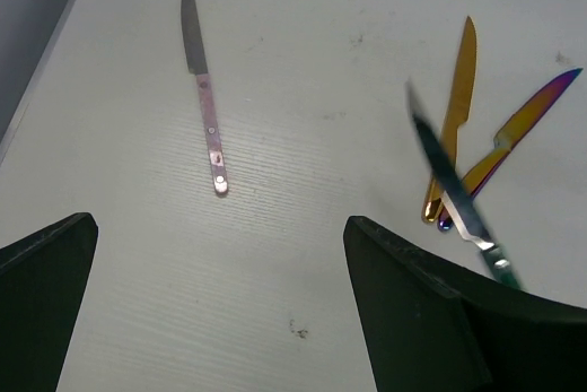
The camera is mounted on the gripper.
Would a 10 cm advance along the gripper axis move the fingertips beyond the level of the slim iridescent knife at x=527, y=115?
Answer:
no
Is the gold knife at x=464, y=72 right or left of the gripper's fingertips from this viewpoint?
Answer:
right
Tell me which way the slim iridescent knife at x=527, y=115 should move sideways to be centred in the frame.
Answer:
left
